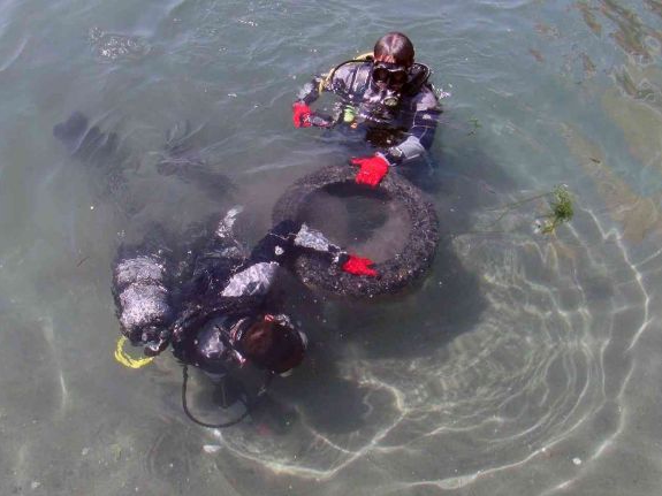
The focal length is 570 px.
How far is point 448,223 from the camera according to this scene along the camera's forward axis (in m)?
5.48

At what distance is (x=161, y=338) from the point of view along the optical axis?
4224 mm

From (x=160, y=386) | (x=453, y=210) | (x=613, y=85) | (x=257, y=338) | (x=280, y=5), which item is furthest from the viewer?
(x=280, y=5)

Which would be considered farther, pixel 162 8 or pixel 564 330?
pixel 162 8

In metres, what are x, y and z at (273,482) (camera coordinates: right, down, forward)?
(-0.40, 1.63, 4.00)

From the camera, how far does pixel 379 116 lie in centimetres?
590

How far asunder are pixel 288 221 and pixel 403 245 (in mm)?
997

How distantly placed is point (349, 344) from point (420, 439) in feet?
3.07

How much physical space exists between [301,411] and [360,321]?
90 centimetres

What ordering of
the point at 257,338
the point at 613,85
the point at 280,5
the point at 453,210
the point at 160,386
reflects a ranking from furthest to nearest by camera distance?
the point at 280,5 → the point at 613,85 → the point at 453,210 → the point at 160,386 → the point at 257,338

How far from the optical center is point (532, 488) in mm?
3919

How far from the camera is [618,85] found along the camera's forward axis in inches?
276

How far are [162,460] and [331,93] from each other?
449 cm

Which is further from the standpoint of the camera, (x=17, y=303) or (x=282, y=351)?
(x=17, y=303)

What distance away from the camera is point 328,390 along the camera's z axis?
4.46 m

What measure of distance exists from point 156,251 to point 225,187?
3.63 feet

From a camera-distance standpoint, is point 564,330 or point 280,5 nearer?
point 564,330

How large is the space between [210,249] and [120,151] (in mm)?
2075

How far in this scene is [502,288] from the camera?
16.4 ft

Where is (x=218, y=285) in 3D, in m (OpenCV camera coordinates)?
(-0.87, 0.29, 4.44)

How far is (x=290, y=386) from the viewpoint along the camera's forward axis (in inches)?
176

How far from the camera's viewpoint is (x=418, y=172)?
19.4ft

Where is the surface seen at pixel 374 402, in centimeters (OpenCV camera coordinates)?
(33, 117, 438)
